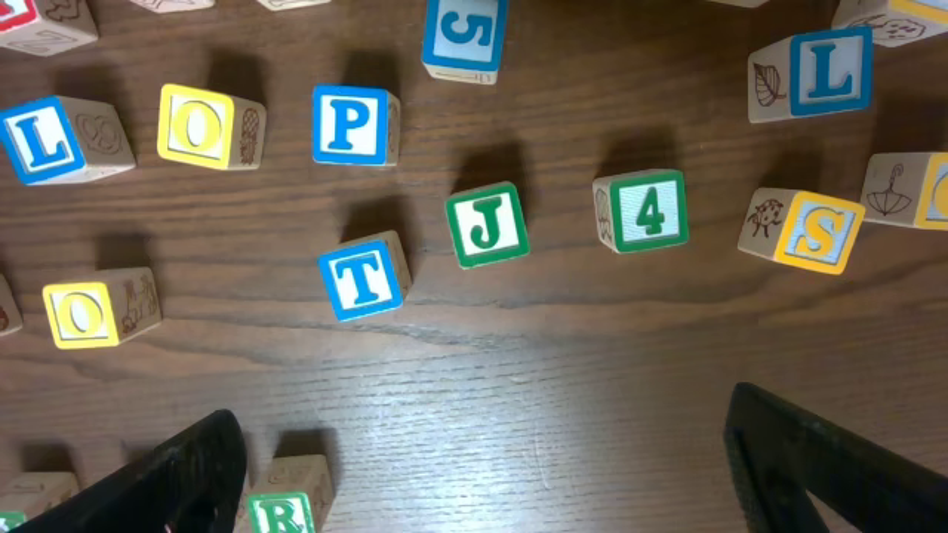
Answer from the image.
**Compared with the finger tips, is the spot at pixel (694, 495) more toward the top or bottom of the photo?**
bottom

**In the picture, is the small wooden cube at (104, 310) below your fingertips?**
no

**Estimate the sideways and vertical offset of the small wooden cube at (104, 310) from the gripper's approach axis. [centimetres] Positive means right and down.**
-16.1, 3.4

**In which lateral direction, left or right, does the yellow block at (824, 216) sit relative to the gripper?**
right

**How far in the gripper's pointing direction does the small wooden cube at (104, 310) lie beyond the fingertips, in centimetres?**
10.9

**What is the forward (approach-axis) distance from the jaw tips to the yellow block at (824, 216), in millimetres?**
111

